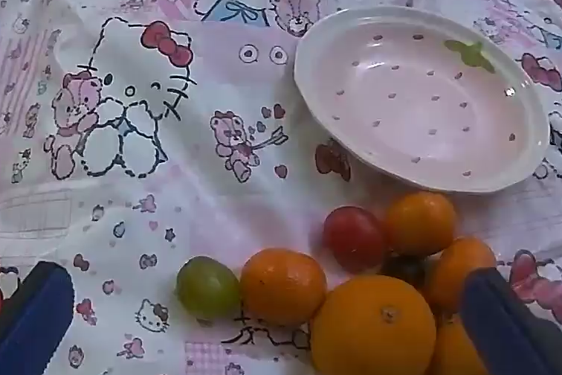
Point to a green tomato, then give the depth in mm. Not visible? Then just say "NOT_FOUND". Answer: <207, 287>, 212mm
Locate a pink strawberry-patterned plate with one point. Not visible? Then just say "NOT_FOUND". Answer: <423, 114>
Give the pixel coordinates of a red tomato. Not visible? Then just say "NOT_FOUND". Answer: <354, 235>
